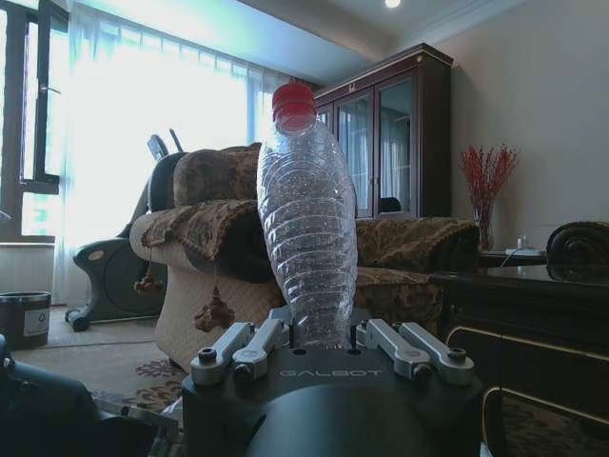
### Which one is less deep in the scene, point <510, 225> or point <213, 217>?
point <213, 217>

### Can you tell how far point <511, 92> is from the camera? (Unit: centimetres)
273

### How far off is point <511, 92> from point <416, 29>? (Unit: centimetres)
119

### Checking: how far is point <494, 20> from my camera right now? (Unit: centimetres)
285

